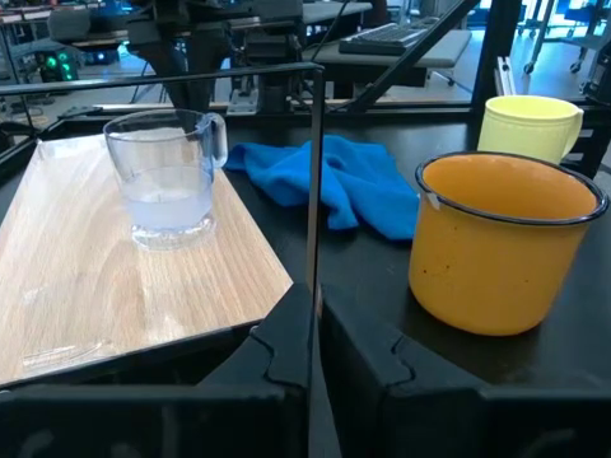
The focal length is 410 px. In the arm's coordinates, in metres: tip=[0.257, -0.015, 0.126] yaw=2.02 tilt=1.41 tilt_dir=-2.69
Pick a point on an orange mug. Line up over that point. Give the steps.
Orange mug: at (535, 222)
Spot straight below the gripper: below the picture
Error right in the picture ≈ 0.136 m
Error up in the picture ≈ 0.120 m
Picture right, in the arm's axes = (cos(yaw), sin(yaw)) = (cos(2.02), sin(2.02)) = (-0.434, 0.901)
Picture up, in the arm's axes = (-sin(yaw), cos(yaw)) = (-0.901, -0.434)
Move = error right × picture right + error up × picture up = 0.136 × (-0.434, 0.901) + 0.120 × (-0.901, -0.434) = (-0.167, 0.070) m
Goal = tip + move = (0.257, -0.015) + (-0.167, 0.070) = (0.090, 0.055) m
Distance to move = √((-0.167)² + 0.070²) = 0.181 m
Already lined up (within 0.02 m)? 0.181 ≥ 0.02, so no
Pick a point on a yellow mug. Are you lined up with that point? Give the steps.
Yellow mug: at (532, 122)
Spot straight below the gripper: below the picture
Error right in the picture ≈ 0.245 m
Error up in the picture ≈ 0.328 m
Picture right, in the arm's axes = (cos(yaw), sin(yaw)) = (cos(2.02), sin(2.02)) = (-0.434, 0.901)
Picture up, in the arm's axes = (-sin(yaw), cos(yaw)) = (-0.901, -0.434)
Move = error right × picture right + error up × picture up = 0.245 × (-0.434, 0.901) + 0.328 × (-0.901, -0.434) = (-0.402, 0.078) m
Goal = tip + move = (0.257, -0.015) + (-0.402, 0.078) = (-0.145, 0.063) m
Distance to move = √((-0.402)² + 0.078²) = 0.409 m
Lined up (within 0.02 m)? 0.409 ≥ 0.02, so no
